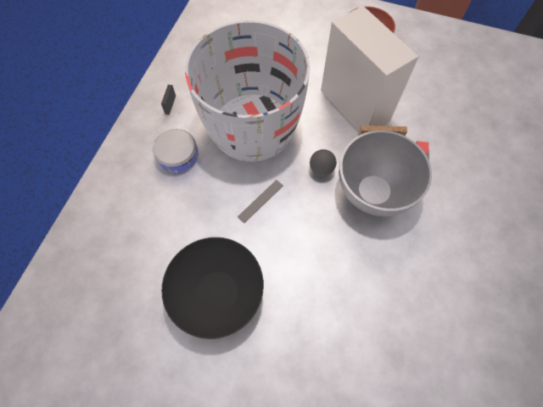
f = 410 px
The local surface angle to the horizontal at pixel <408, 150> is 81 degrees.
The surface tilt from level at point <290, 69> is 85 degrees.
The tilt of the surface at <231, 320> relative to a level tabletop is 36 degrees.
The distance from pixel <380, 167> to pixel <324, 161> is 11.9 centimeters.
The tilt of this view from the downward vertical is 24 degrees.
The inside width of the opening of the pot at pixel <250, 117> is 20.2 centimeters.
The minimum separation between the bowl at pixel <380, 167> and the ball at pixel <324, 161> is 1.6 centimeters.
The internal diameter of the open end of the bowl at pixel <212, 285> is 16.2 centimeters.
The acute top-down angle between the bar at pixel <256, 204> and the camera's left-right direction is 47 degrees.
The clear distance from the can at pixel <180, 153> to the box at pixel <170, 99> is 5.9 centimeters.
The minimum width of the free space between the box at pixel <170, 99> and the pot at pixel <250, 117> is 8.3 centimeters.
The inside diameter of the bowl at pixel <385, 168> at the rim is 15.1 centimeters.
